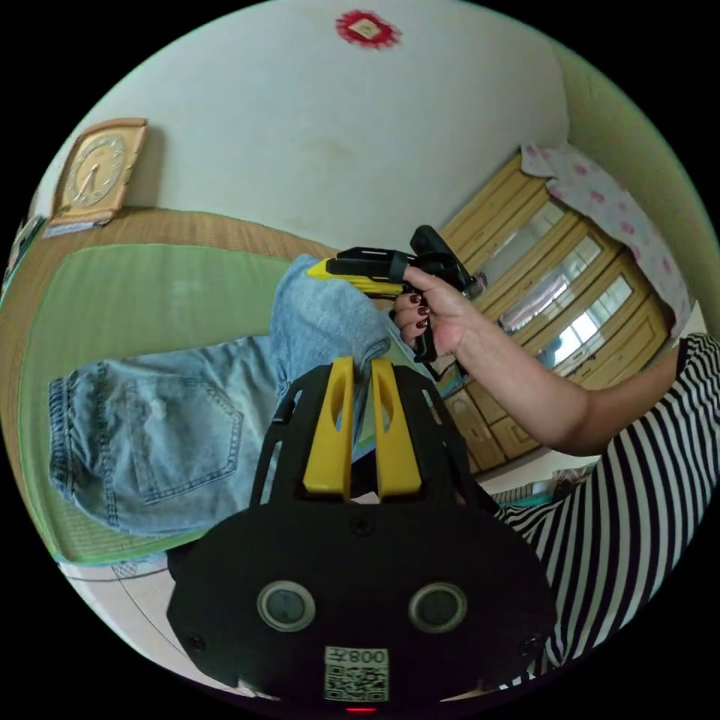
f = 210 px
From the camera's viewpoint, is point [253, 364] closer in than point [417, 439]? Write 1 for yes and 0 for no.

0

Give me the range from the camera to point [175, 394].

Approximately 35.5 centimeters

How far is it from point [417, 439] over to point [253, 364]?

Approximately 57.4 centimeters

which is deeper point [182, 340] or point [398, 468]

Point [182, 340]

